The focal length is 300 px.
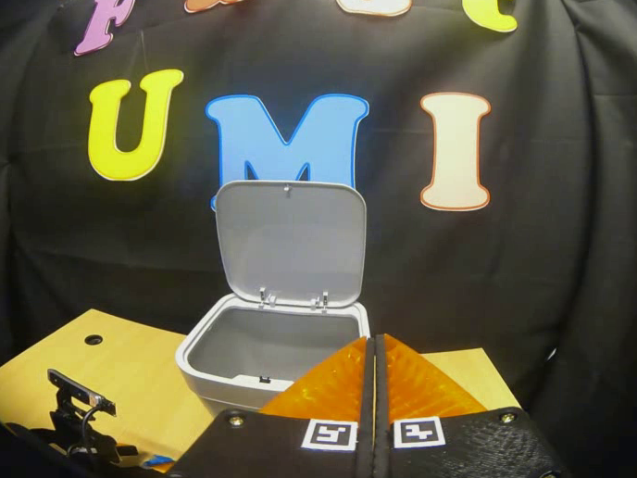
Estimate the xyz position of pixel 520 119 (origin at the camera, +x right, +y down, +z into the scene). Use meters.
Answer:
(0.477, -0.323, 0.533)

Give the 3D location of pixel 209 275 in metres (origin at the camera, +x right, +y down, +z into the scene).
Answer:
(-0.268, 0.104, 0.685)

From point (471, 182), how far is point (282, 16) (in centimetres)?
64.5

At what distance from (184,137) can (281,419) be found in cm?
67.9

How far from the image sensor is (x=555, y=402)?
54.1cm

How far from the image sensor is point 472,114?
0.548 metres

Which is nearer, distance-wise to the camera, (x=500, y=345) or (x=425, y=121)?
(x=425, y=121)

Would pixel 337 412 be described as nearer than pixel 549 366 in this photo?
Yes

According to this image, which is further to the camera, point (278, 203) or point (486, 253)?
point (486, 253)

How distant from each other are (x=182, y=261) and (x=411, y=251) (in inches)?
21.64

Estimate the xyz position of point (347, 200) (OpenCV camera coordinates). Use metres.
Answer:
(0.035, -0.053, 0.356)

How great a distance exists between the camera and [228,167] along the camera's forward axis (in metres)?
0.613

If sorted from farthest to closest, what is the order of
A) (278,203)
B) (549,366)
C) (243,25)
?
(549,366) > (243,25) > (278,203)

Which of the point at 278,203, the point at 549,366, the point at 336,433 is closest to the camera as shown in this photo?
the point at 336,433

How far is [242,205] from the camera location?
363 mm

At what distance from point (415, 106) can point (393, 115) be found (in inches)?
2.27

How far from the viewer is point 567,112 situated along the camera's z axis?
1.594ft

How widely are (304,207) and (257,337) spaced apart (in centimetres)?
24.3

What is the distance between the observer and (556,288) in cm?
60.0

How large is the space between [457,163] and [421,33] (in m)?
0.375

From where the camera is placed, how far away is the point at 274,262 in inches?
15.60

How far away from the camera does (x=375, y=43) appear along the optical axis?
1.699 feet

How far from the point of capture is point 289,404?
0.090 m
